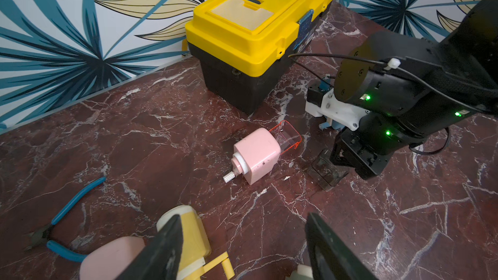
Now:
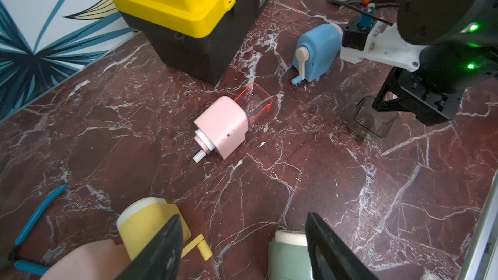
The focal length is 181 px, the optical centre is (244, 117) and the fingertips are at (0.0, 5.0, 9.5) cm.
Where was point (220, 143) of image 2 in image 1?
[255, 169]
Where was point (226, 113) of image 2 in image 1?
[264, 143]
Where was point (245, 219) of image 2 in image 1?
[264, 248]
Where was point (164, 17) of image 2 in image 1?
[228, 56]
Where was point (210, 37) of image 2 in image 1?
[261, 78]
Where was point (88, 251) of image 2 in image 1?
[129, 246]
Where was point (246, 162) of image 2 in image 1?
[270, 192]
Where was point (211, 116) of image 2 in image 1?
[250, 143]
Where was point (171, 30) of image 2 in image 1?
[231, 66]
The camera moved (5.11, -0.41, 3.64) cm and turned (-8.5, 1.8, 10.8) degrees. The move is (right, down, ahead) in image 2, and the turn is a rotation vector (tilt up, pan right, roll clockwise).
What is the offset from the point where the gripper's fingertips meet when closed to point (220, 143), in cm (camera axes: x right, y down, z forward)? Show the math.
In image 1: (255, 169)
Lens distortion: small
Without the rotation = (255, 169) rotated by (8.5, -1.8, -10.8) degrees = (256, 139)
Parallax in x = 256 - 220 = 36 px
Pixels from centre = 256 - 244 = 12 px
Depth = (focal length * move right - pixels from centre * move ahead) / parallax = (181 * 5.11 - 12 * 3.64) / 36 = (924.91 - 43.68) / 36 = 881.23 / 36 = 24.5 cm
Right of the camera ≈ -3.2 cm
Down from the camera ≈ 3.2 cm
Offset = (right, down, depth) - fingertips = (-3.2, 3.2, 24.5) - (0.0, 5.0, 9.5) = (-3.2, -1.8, 15.0) cm
Between the fingers? no
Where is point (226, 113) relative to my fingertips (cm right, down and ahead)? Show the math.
In image 1: (264, 143)
Lens distortion: small
Without the rotation = (264, 143) rotated by (8.5, -1.8, -10.8) degrees = (260, 112)
Parallax in x = 260 - 226 = 34 px
Pixels from centre = 260 - 244 = 16 px
Depth = (focal length * move right - pixels from centre * move ahead) / parallax = (181 * 5.11 - 16 * 3.64) / 34 = (924.91 - 58.24) / 34 = 866.67 / 34 = 25.5 cm
Right of the camera = (x - centre x) * depth / focal length = (226 - 244) * 25.5 / 181 = -2.5 cm
Down from the camera = (y - centre y) * depth / focal length = (113 - 117) * 25.5 / 181 = -0.6 cm
Offset = (right, down, depth) - fingertips = (-2.5, -0.6, 25.5) - (0.0, 5.0, 9.5) = (-2.5, -5.6, 16.0) cm
Between the fingers? no
